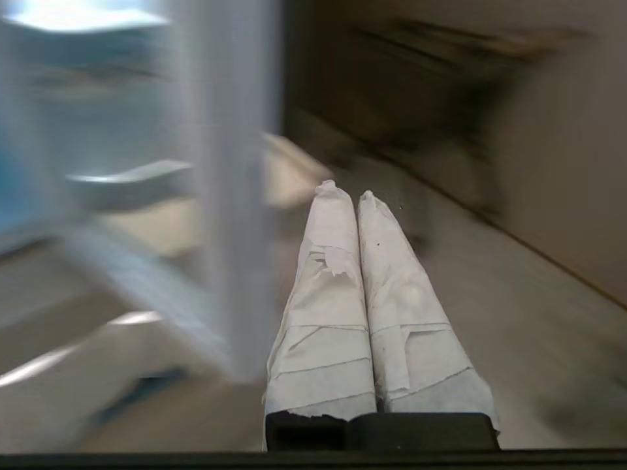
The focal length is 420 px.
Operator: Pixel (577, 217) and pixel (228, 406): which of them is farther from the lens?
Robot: Pixel (577, 217).
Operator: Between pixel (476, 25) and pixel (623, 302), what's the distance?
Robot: About 4.4 ft.
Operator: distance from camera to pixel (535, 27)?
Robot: About 5.3 ft.
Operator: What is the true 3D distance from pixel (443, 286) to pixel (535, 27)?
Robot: About 3.6 ft.
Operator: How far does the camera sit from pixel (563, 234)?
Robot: About 6.2 ft.
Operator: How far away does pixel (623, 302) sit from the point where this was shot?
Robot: About 6.0 ft.
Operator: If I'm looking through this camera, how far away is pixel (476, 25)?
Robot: About 5.9 ft.
